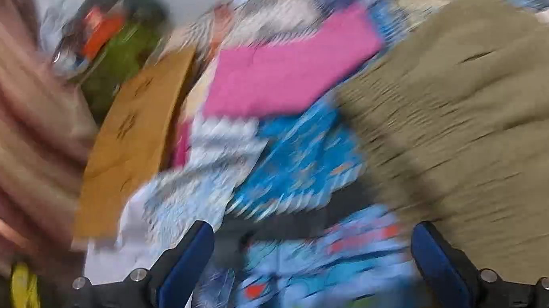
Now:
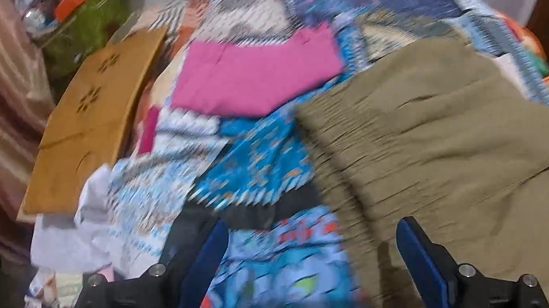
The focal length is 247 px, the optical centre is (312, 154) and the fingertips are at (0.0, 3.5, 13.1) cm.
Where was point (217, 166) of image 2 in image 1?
[257, 171]
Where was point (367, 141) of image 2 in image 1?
[422, 114]
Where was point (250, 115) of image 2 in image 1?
[289, 112]
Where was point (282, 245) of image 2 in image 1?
[333, 257]
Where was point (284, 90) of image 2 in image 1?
[322, 79]
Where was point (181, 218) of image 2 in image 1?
[220, 232]
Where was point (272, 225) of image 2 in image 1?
[322, 233]
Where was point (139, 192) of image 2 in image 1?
[175, 209]
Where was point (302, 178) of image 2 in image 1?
[353, 173]
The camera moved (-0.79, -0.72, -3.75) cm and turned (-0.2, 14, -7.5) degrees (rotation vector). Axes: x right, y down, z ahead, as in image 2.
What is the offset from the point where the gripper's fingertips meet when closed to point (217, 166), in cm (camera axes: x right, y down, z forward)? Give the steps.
Match in image 1: (257, 171)
Lens distortion: too large to triangulate
Depth ≈ 26.0 cm
Right of the camera ≈ -10.6 cm
Down from the camera ≈ 1.3 cm
From the fingertips = (right, down, depth) − fingertips = (-10.6, 1.3, 26.0) − (0.0, 3.5, 13.1) = (-10.6, -2.2, 12.9) cm
Would the fingertips close on that exact spot? no
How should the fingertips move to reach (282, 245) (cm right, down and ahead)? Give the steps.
Match in image 1: (333, 257)
Lens distortion: too large to triangulate
Depth ≈ 18.0 cm
Right of the camera ≈ -2.3 cm
Down from the camera ≈ 7.0 cm
From the fingertips = (right, down, depth) − fingertips = (-2.3, 7.0, 18.0) − (0.0, 3.5, 13.1) = (-2.3, 3.5, 4.9) cm
Would the fingertips close on that exact spot? no
